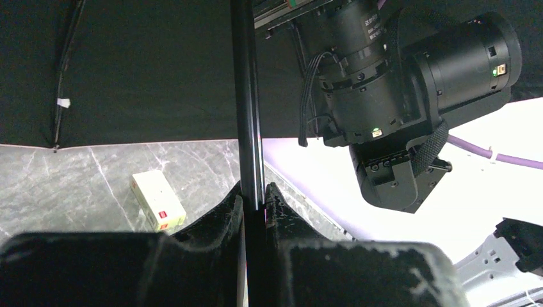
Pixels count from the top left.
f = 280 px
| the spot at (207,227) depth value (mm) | 86 |
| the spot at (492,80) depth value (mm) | 192 |
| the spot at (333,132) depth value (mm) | 239 |
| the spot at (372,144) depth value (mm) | 240 |
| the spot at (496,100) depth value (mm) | 207 |
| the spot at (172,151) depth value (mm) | 642 |
